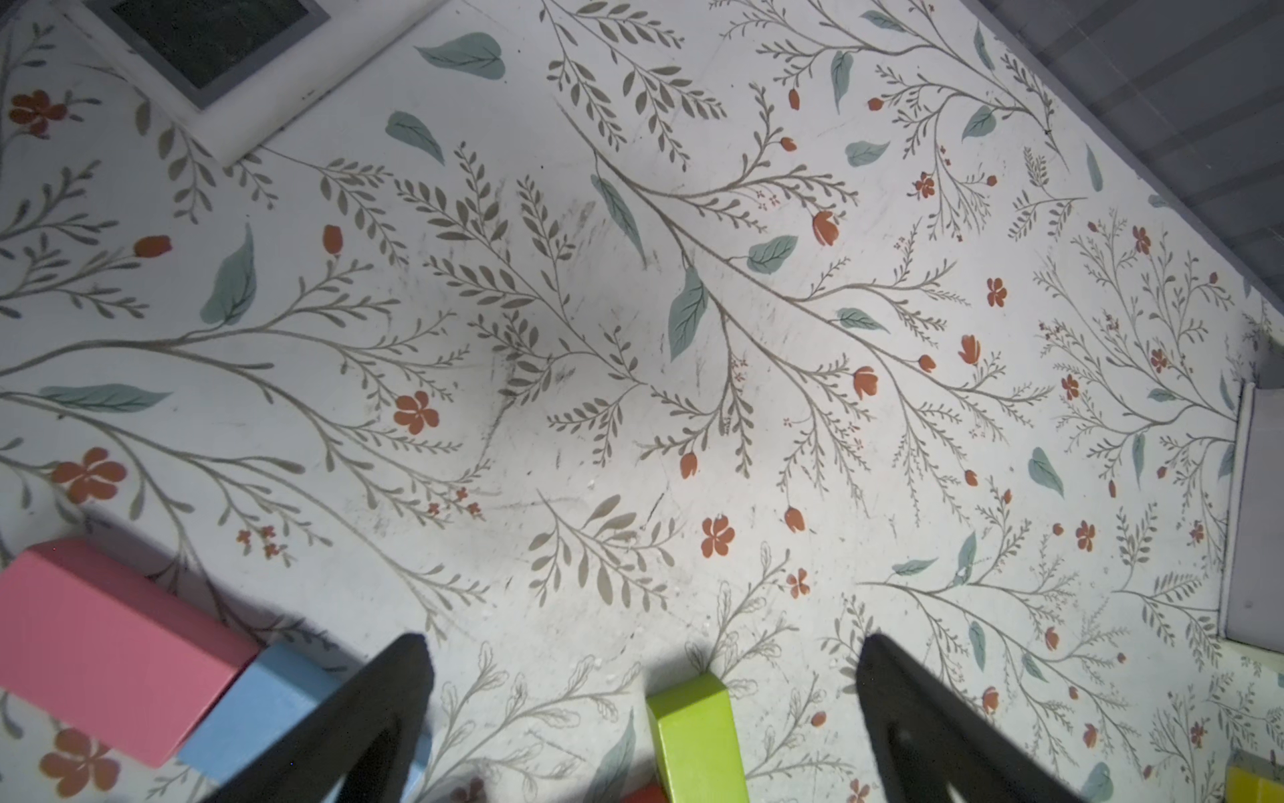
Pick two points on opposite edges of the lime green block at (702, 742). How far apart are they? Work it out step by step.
Actual size ≈ 3.1 cm
Opposite edges: (656, 752), (736, 736)
Apparent size = √((736 − 656)² + (752 − 736)²) = 82 px
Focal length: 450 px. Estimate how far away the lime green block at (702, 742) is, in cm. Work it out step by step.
Depth = focal length × actual size ÷ apparent size = 450 × 3.1 ÷ 82 = 17.0 cm
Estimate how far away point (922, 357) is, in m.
0.23
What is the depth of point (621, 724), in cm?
17.4
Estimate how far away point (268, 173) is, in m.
0.15
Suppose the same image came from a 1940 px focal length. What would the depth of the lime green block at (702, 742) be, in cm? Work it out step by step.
Depth = focal length × actual size ÷ apparent size = 1940 × 3.1 ÷ 82 = 73.3 cm
